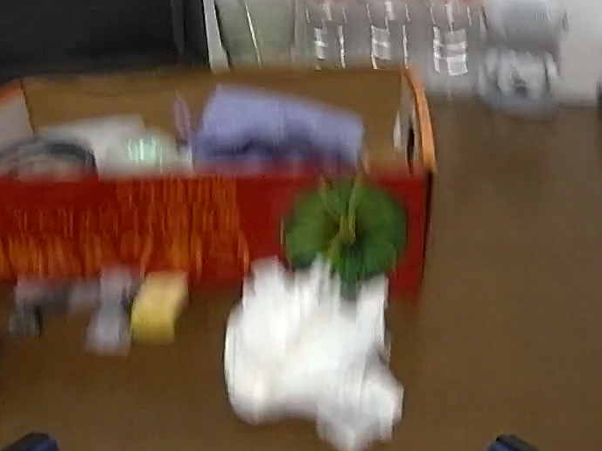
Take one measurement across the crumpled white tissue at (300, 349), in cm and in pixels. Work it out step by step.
True size ≈ 7.4 cm
Opposite edges: (227, 329), (394, 376)
Apparent size = √((394 - 227)² + (376 - 329)²) = 173 px
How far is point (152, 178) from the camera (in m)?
0.297
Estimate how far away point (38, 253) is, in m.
0.330
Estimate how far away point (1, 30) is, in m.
0.629
